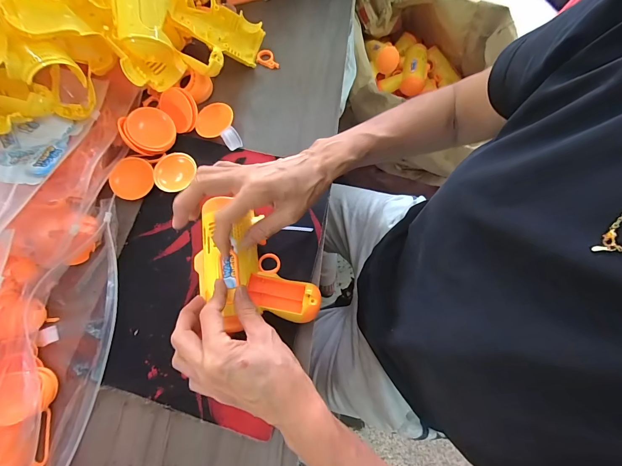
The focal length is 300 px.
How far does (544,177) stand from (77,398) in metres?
0.459

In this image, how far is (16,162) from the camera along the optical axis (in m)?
0.324

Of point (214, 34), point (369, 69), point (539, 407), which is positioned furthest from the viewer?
point (369, 69)

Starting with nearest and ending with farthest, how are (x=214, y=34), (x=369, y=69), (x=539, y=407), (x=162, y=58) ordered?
(x=539, y=407) → (x=162, y=58) → (x=214, y=34) → (x=369, y=69)

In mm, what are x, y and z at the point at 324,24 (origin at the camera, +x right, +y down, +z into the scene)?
(22, -329, 481)

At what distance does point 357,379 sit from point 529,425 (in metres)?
0.314

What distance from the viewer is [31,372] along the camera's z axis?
0.307 m

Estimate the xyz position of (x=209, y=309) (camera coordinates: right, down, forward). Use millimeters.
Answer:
(-88, 66, 263)

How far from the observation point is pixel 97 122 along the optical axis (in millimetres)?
380

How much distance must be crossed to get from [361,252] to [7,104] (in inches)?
19.25

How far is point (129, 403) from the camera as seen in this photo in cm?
32.2

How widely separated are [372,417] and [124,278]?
385 mm

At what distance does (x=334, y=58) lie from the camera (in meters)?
0.471

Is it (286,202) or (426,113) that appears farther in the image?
(426,113)

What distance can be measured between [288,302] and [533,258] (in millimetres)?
234

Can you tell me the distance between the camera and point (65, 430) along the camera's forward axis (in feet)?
1.024

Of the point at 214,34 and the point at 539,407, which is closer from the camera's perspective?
the point at 539,407

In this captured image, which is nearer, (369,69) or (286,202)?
(286,202)

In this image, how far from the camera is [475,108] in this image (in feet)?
1.136

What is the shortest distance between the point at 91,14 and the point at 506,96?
1.518ft

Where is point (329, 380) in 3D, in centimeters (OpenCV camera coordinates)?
(2.9, 23.3, 48.2)

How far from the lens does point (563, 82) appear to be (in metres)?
0.202

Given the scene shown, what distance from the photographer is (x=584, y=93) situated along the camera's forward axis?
18.4cm
